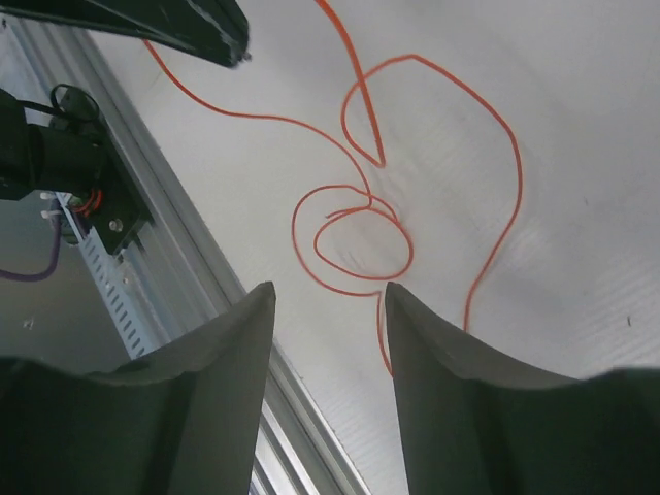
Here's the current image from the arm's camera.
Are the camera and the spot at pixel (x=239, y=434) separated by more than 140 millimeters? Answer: no
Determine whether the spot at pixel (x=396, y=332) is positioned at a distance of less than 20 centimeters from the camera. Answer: yes
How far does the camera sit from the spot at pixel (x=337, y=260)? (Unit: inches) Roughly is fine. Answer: 11 inches
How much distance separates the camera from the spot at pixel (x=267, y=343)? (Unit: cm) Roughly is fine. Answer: 14 centimeters
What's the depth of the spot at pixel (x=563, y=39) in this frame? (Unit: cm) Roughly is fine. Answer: 22 centimeters
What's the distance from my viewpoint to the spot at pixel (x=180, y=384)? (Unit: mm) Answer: 61 millimeters
